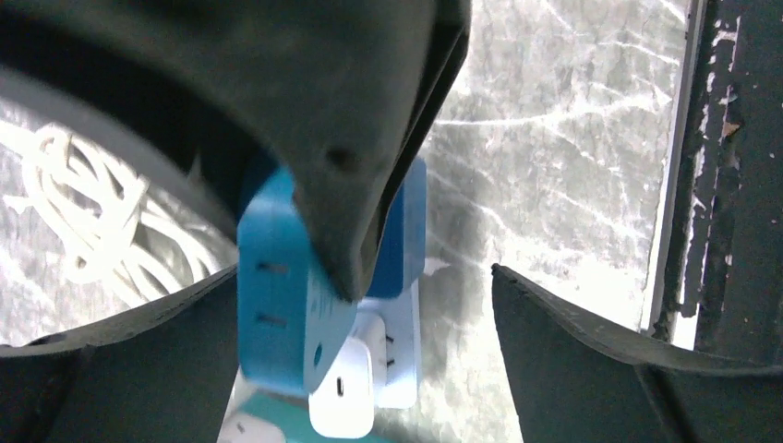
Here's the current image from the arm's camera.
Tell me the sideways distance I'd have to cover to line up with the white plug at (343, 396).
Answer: That's 0.5 inches to the left.
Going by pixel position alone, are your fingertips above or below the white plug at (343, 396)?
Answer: The fingertips appear above the white plug at (343, 396) in the picture.
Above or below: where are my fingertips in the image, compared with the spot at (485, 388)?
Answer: In the image, the fingertips are above the spot at (485, 388).
